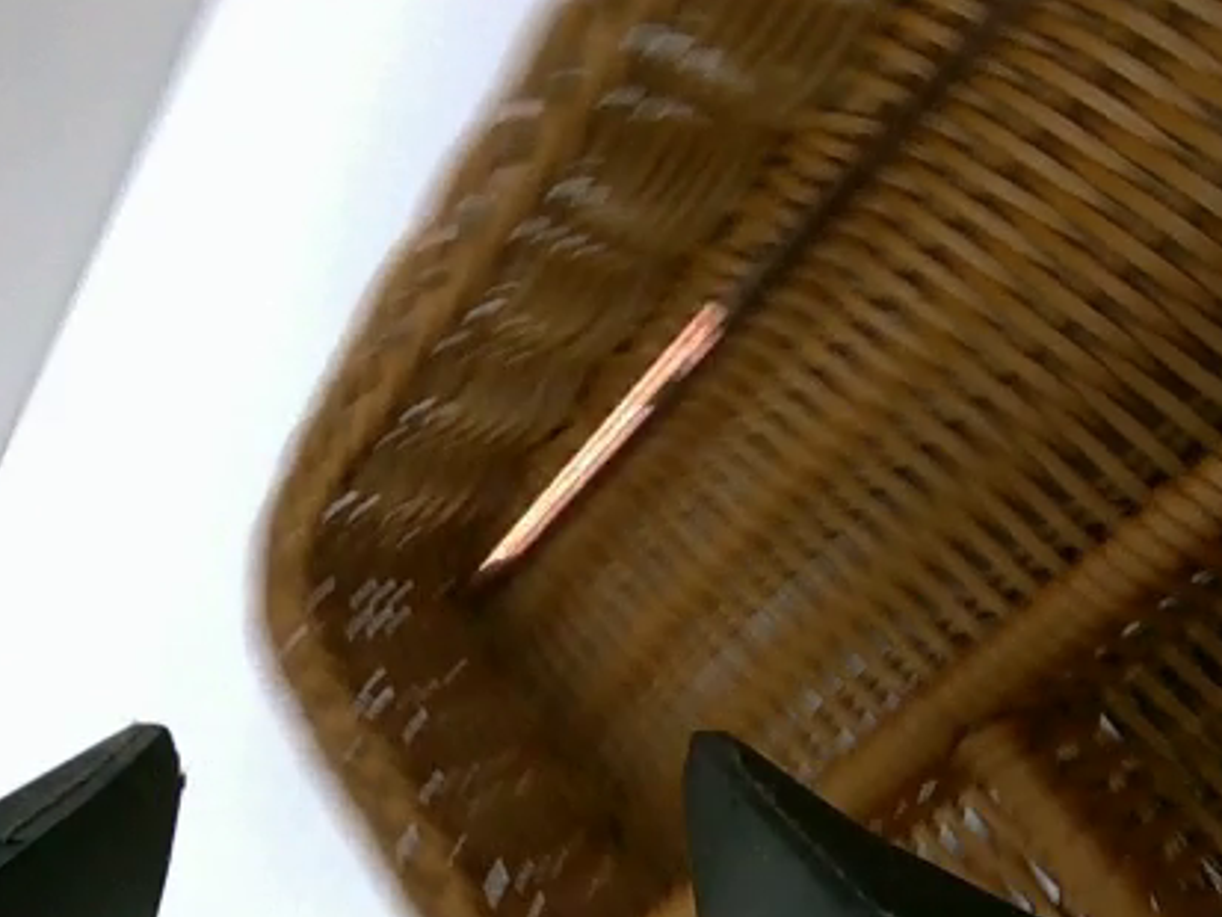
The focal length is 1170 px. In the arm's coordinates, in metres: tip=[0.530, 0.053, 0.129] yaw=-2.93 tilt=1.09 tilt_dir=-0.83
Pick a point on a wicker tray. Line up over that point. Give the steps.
Wicker tray: pixel (986, 217)
Spot straight below the gripper: (826, 707)
Error right in the image ≈ 0.032 m
Error up in the image ≈ 0.088 m
Image right, in the arm's axes = (cos(yaw), sin(yaw)) = (cos(-2.93), sin(-2.93)) = (-0.978, -0.210)
Image up, in the arm's axes = (-sin(yaw), cos(yaw)) = (0.210, -0.978)
Move = error right × image right + error up × image up = 0.032 × (-0.978, -0.210) + 0.088 × (0.210, -0.978) = (-0.013, -0.093) m
New position = tip + move = (0.530, 0.053) + (-0.013, -0.093) = (0.517, -0.040) m
Length of the move = √((-0.013)² + (-0.093)²) = 0.094 m
Lined up before moving (within 0.02 m)? 0.094 ≥ 0.02, so no
